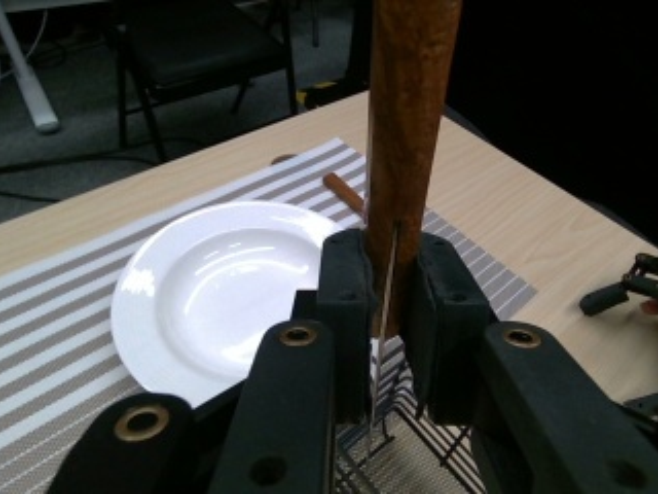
I want to know how far the spot at (504, 276) is from the spot at (537, 307). Report lengths in cm. A rough figure will do.
4
From this vantage point, how far off is the spot at (457, 206), in cm? A rough figure will do.
50
What's the depth of the spot at (93, 213) in this frame, in cm? A rough figure will do.
45
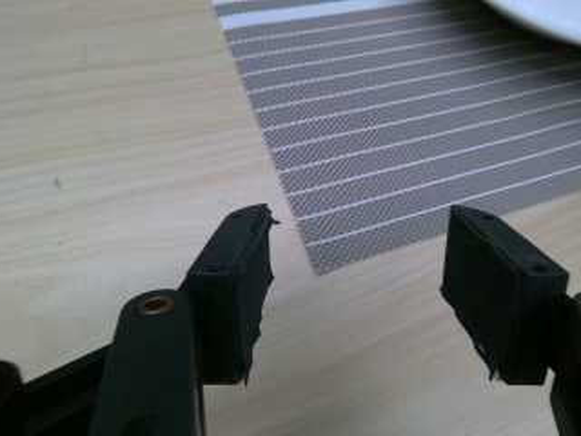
I want to know how far the spot at (191, 46) is from the spot at (580, 33). Report lengths in cm. A rough figure will do.
20
From this vantage point, how far off is the spot at (316, 149), in cm? A rough figure will do.
19
What's the depth of the spot at (138, 102) in this frame, in cm? A rough figure will do.
20
